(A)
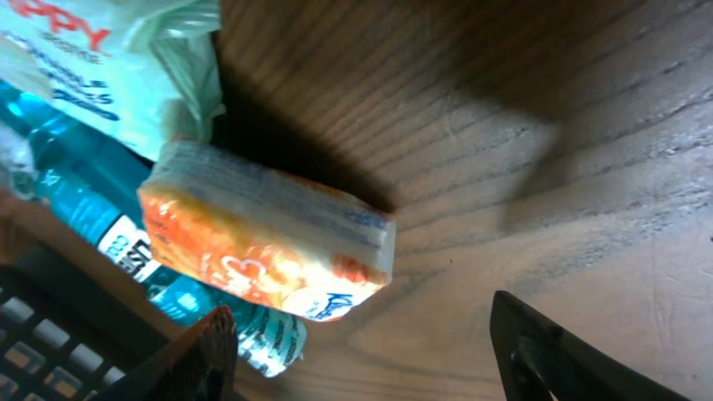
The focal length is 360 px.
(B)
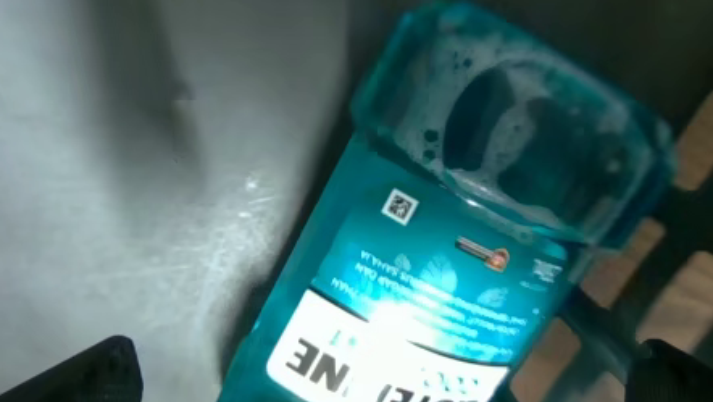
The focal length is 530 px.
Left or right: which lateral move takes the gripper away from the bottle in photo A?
Right
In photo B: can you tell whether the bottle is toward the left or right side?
Right
